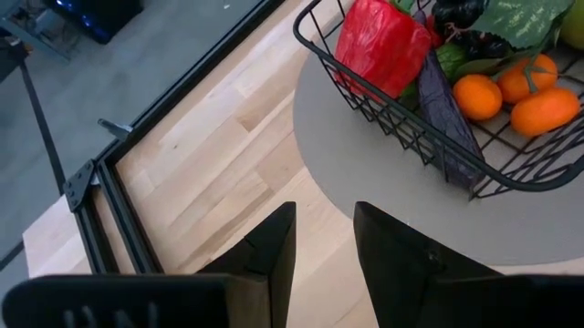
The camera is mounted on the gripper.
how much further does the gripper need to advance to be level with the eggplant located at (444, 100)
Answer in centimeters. That'd be 16.0 centimeters.
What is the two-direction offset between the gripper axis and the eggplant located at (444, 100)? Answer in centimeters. It's 11.8 centimeters to the right and 2.3 centimeters up.
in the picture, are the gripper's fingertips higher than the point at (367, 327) Yes.
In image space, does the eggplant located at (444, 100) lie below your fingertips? No.
